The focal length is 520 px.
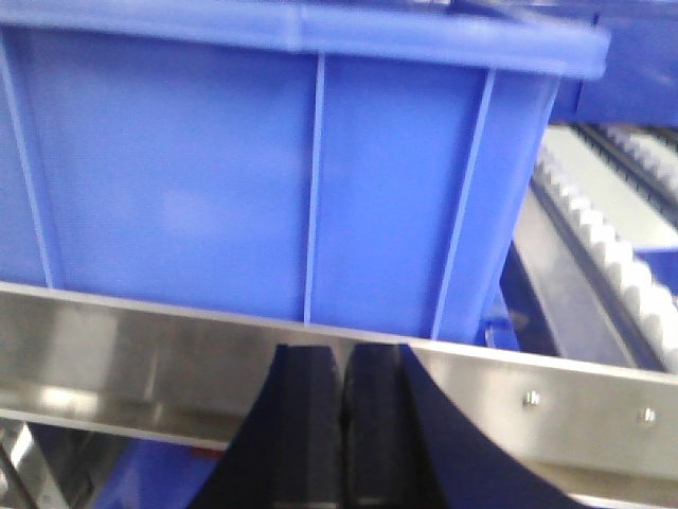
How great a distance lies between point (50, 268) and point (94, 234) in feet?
0.104

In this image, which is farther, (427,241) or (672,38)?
(672,38)

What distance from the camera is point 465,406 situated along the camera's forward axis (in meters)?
0.280

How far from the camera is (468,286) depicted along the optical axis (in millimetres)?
263

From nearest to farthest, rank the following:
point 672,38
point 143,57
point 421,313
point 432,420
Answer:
point 432,420, point 143,57, point 421,313, point 672,38

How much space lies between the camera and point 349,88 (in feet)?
0.718

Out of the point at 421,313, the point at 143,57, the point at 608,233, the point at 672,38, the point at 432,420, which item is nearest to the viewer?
the point at 432,420

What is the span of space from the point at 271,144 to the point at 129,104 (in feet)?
0.215

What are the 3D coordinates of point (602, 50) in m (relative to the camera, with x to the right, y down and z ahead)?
(0.096, -0.068, 0.193)

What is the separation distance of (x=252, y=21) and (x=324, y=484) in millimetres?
167

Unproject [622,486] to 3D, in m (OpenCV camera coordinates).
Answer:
(0.155, 0.137, 0.289)

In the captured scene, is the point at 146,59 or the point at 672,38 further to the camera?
the point at 672,38

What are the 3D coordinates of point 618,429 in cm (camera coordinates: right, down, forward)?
(14.5, 10.0, 27.5)

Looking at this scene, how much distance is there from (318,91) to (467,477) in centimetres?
17.6

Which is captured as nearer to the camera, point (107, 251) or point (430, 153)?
point (430, 153)

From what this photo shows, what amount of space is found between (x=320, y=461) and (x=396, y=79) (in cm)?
17.3

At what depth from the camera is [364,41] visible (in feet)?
0.640

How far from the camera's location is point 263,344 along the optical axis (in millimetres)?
277

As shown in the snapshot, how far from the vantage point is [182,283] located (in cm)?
28.1

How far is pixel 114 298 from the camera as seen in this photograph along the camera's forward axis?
28.6 centimetres

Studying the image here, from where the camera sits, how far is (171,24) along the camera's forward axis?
7.71 inches

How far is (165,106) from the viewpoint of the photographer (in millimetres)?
234

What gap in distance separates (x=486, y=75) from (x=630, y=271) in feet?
0.792
